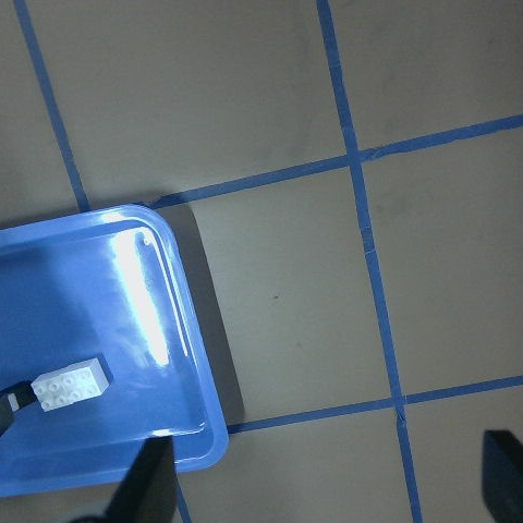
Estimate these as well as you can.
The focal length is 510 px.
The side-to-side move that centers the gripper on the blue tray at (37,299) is 25.3 centimetres to the left.
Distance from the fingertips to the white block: 39.3 centimetres.
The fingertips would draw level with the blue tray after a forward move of 32.6 centimetres.
